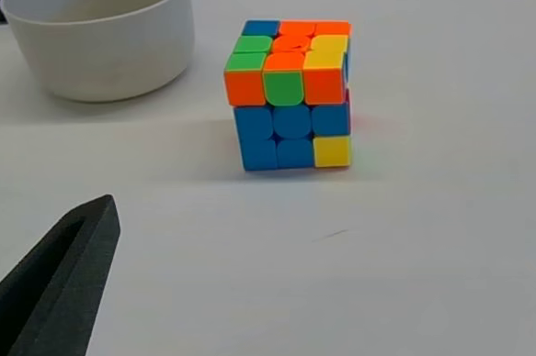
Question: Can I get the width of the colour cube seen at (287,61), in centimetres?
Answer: 5.8 centimetres.

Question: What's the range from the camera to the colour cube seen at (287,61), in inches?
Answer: 11.1 inches.

